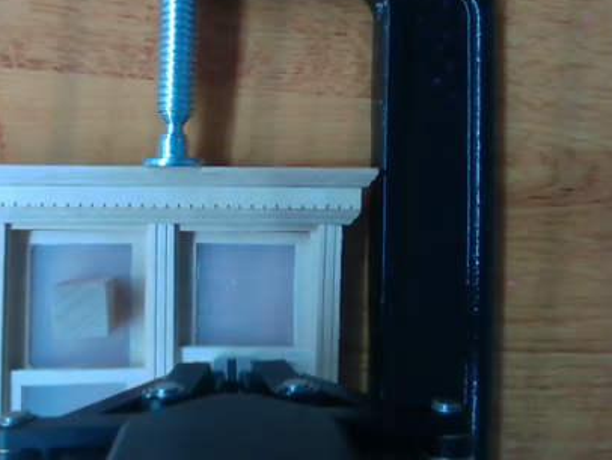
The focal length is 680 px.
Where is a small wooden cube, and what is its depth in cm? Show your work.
Location: (83, 312)
Edges: (83, 281), (83, 340)
Size in the image = 340 − 281 = 59 px
Physical size ≈ 2.2 cm
Depth = focal length × physical size ÷ size in the image = 680 × 2.2 ÷ 59 = 25.4 cm
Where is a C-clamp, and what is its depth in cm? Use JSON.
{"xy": [436, 144], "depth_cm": 26.4}
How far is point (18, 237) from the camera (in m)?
0.262
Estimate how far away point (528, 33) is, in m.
0.276
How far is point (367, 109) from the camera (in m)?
0.276
